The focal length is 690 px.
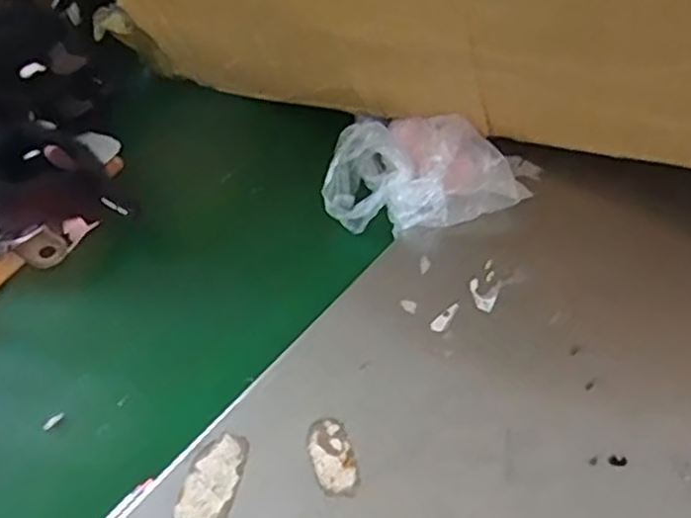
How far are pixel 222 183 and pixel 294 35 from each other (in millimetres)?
123

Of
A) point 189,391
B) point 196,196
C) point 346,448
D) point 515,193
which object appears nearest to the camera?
point 346,448

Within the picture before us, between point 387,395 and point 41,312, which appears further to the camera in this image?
point 41,312

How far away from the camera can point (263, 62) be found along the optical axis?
1.658 feet

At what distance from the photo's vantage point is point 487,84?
0.440 metres

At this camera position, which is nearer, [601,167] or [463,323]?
[463,323]

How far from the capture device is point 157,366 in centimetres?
42.5

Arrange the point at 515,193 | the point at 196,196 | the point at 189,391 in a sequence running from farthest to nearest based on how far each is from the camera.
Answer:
the point at 196,196 > the point at 515,193 > the point at 189,391

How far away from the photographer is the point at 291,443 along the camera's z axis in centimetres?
36.8

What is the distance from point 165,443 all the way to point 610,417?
0.807ft

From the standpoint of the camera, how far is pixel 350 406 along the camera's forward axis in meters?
0.380

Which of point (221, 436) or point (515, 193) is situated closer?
point (221, 436)

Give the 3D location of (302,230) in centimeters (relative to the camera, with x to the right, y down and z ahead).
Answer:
(-3.0, -2.0, 49.2)

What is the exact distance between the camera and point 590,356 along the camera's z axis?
1.329 feet

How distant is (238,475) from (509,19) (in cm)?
27.9

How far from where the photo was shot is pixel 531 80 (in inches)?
16.51

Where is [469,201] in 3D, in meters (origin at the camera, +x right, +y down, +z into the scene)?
(0.082, -0.039, 0.463)

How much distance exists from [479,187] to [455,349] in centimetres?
11.9

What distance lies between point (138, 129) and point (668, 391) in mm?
416

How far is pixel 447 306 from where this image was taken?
0.424m

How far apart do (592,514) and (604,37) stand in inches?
9.60

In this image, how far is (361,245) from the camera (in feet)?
1.576

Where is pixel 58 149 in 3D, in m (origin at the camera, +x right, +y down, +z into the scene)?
(-0.185, -0.071, 0.448)
